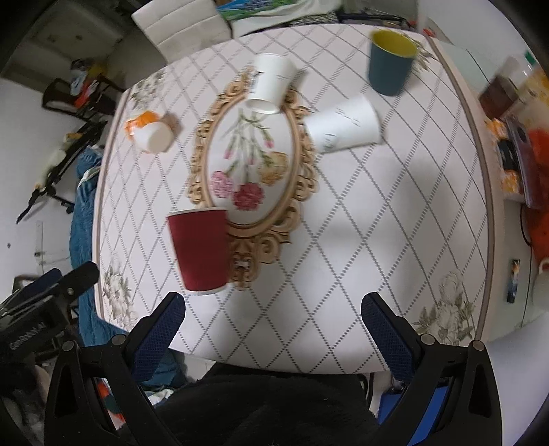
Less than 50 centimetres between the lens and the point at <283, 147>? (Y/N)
Y
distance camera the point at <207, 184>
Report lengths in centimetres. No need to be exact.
Somewhere near 33 centimetres.
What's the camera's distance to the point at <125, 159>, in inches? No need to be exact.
Roughly 15 inches.
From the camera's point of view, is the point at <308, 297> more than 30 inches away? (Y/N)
N
